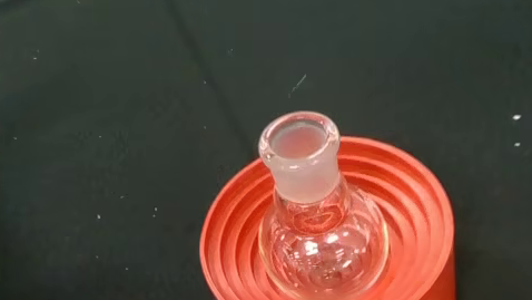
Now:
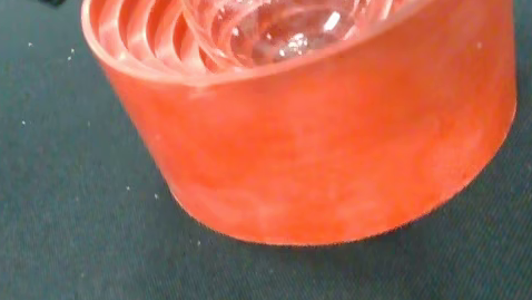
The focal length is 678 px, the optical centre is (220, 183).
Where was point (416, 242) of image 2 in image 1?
out of view
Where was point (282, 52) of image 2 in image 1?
[318, 284]
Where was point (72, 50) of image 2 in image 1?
[156, 207]
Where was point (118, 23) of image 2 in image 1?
[220, 260]
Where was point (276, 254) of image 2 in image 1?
out of view
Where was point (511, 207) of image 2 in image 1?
out of view
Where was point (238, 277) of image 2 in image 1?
out of view
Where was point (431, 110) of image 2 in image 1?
out of view
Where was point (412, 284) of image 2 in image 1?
out of view
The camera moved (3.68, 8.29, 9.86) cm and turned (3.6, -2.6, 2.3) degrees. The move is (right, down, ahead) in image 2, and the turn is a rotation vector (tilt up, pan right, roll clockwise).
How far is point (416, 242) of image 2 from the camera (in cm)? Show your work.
Match in image 1: out of view, so can't triangulate
Depth ~ 14.7 cm
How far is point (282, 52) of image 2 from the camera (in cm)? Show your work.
Match in image 1: (318, 284)
Lens distortion: small
Corrected for the turn = (318, 284) rotated by (-3.6, 2.6, -2.3) degrees = (356, 324)
Shift in y = 324 - 52 = 272 px
Pixels from centre = 324 - 183 = 141 px
Depth = (focal length * move down - pixels from centre * move ahead) / shift = (678 * 8.29 - 141 * 9.86) / 272 = (5620.62 - 1390.26) / 272 = 4230.36 / 272 = 15.6 cm
